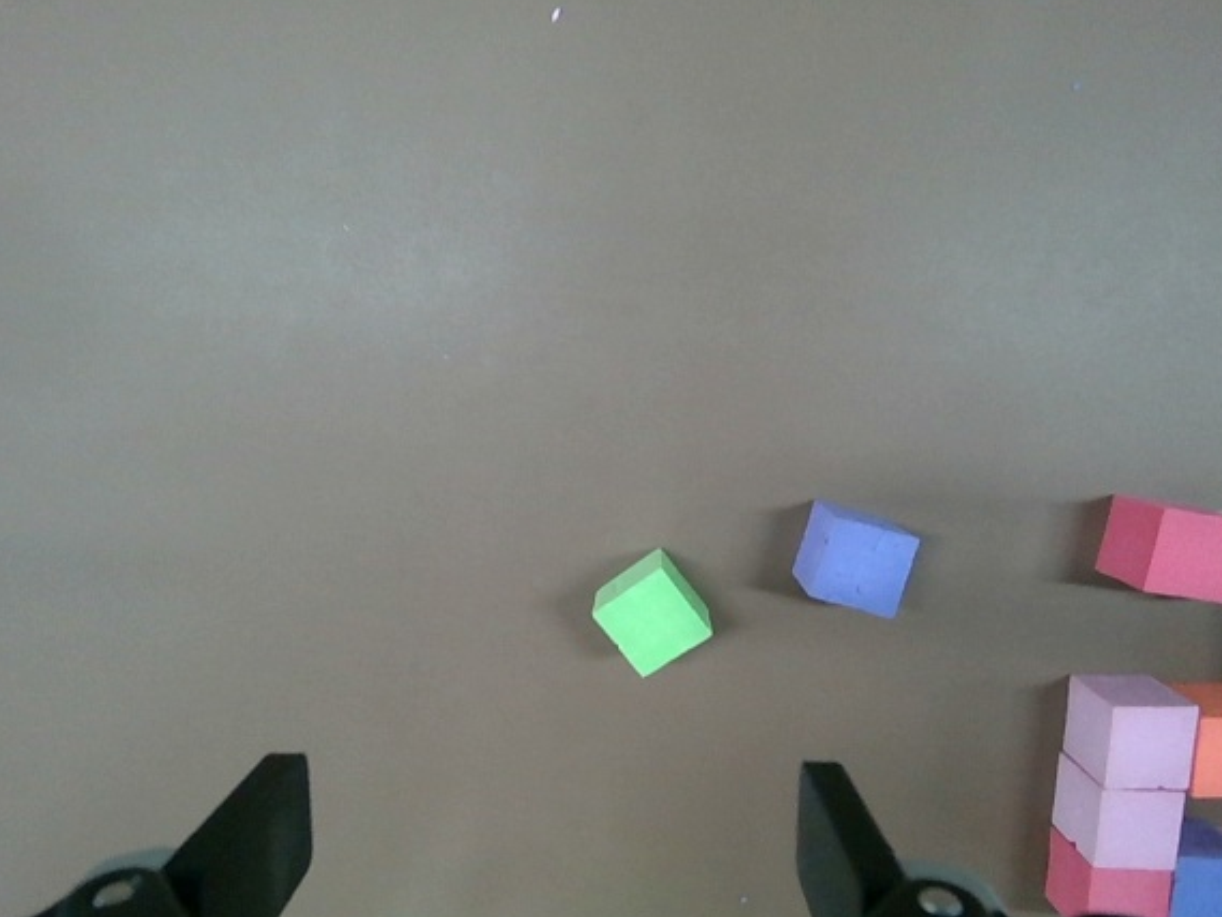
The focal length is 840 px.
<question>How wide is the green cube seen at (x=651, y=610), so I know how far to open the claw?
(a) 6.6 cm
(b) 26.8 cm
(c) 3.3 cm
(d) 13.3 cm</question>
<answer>(a) 6.6 cm</answer>
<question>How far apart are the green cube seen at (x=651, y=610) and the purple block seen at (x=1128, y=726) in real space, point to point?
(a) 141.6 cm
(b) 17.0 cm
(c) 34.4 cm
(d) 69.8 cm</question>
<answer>(c) 34.4 cm</answer>
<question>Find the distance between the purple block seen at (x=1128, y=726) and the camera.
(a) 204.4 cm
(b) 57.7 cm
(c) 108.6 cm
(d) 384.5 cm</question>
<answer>(b) 57.7 cm</answer>
